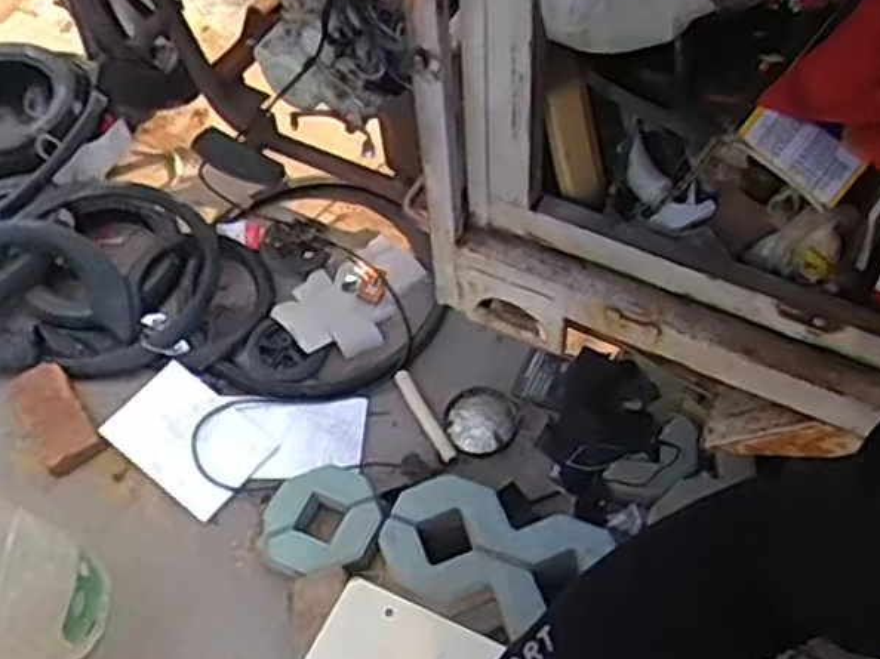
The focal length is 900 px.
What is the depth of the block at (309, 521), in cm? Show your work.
Edge pixels: (261, 518), (383, 518)
True size ~ 22.8 cm
Size in pixels = 383 - 261 = 122 px
Depth = focal length * true size / size in pixels = 900 * 22.8 / 122 = 168.2 cm
